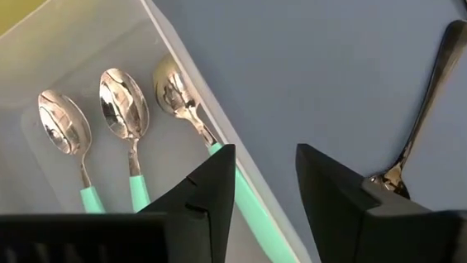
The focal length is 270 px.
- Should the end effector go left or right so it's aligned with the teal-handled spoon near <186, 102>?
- Compared with the jaws, the teal-handled spoon near <186, 102> is off to the left.
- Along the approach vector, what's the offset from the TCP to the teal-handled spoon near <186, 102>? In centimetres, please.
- Only counting the approach direction, the teal-handled spoon near <186, 102> is forward of the fingertip plane by 9.9 cm.
